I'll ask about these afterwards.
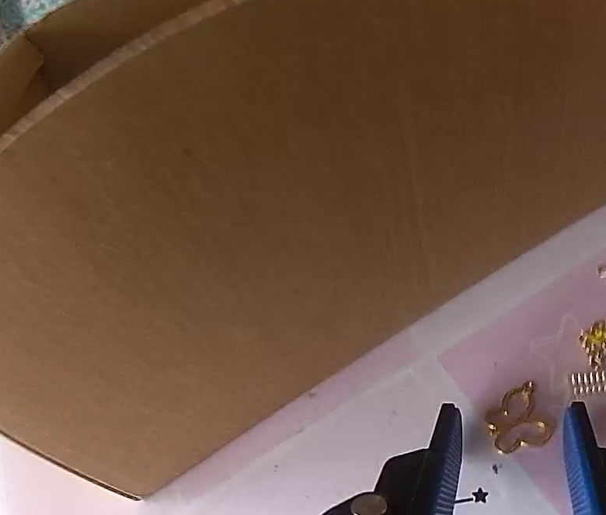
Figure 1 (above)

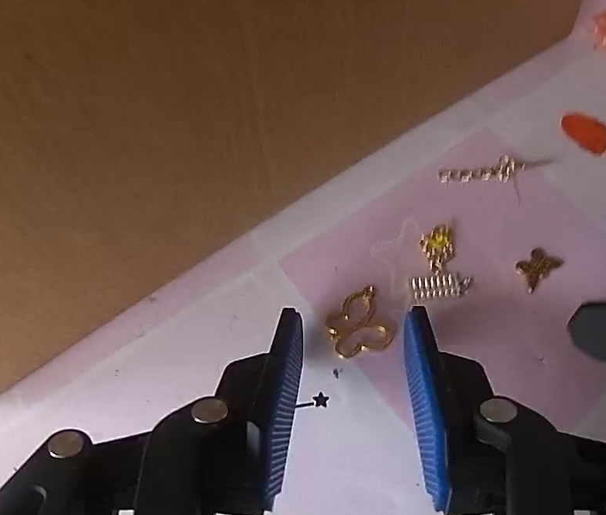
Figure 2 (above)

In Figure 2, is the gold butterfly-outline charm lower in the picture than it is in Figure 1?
no
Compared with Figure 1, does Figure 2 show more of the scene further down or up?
down
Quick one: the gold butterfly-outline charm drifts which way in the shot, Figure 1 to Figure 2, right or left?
left
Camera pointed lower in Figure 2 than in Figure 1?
yes
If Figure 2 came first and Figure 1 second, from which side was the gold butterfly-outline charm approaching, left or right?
left
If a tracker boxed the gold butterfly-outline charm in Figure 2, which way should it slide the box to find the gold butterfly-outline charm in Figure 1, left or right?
right
